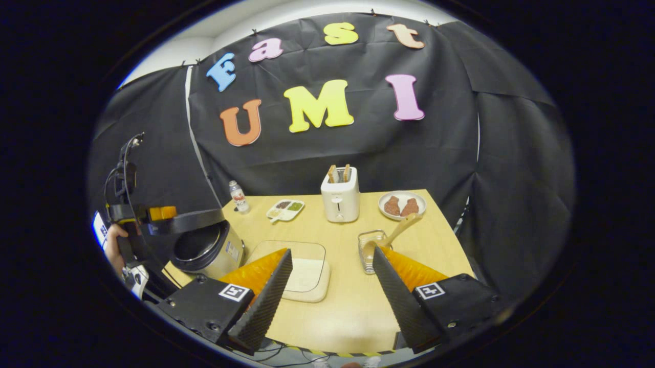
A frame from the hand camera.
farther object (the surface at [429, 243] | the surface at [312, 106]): The surface at [312, 106].
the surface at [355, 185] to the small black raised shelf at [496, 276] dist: Not visible.
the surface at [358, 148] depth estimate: 838 millimetres.
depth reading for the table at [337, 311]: 275 millimetres.
